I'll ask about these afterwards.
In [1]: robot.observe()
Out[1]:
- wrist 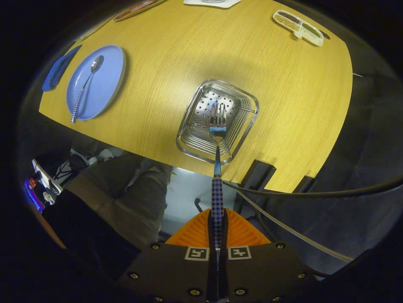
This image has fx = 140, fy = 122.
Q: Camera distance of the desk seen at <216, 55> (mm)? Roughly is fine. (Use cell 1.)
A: 197
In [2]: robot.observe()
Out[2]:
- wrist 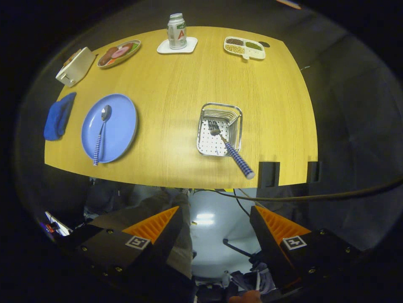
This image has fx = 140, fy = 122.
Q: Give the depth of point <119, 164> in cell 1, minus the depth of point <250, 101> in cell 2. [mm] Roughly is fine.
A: 238
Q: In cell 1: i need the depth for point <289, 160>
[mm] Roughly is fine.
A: 281
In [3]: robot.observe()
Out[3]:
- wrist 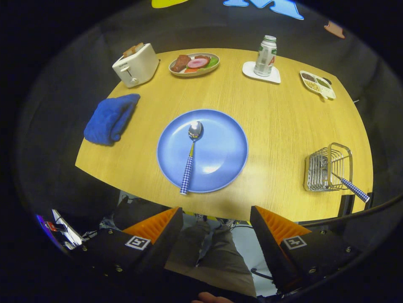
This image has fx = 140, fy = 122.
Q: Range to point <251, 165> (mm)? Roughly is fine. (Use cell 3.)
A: 290
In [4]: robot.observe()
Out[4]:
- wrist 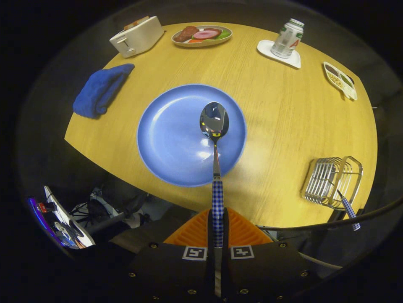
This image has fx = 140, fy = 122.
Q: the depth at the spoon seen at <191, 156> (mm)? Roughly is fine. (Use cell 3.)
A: 301
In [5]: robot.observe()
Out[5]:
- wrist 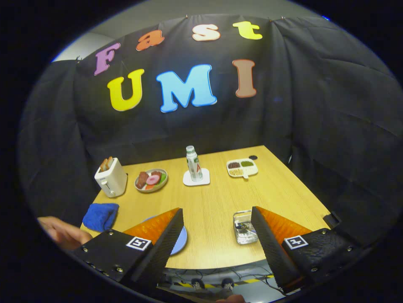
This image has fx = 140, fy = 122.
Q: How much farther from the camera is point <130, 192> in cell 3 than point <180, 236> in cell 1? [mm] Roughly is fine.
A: 240
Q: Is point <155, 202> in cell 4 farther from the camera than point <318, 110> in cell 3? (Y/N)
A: Y
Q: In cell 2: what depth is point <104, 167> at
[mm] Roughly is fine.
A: 326
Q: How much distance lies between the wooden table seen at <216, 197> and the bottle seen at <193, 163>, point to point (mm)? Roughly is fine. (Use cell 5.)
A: 203
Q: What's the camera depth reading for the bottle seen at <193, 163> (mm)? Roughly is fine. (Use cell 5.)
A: 625
